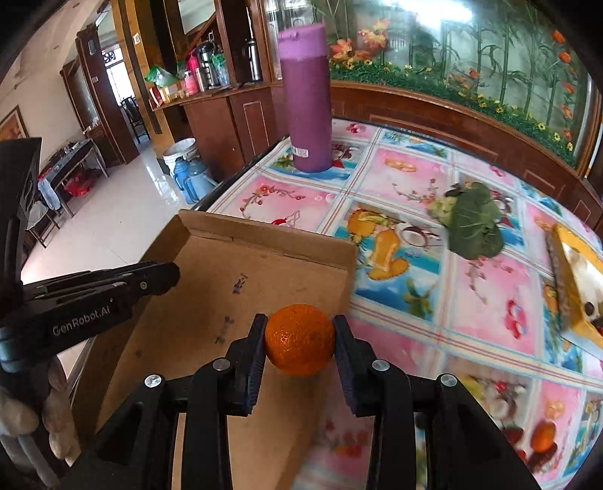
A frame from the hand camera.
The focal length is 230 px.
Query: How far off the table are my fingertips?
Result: 0.063 metres
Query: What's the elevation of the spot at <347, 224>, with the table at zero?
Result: 0.000 metres
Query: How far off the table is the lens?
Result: 0.188 metres
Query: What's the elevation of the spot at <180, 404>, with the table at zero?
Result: 0.115 metres
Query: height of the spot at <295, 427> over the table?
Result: 0.000 metres
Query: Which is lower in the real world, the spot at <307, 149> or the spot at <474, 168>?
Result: The spot at <474, 168>
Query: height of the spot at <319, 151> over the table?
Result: 0.031 metres
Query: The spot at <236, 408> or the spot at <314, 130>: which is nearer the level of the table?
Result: The spot at <314, 130>
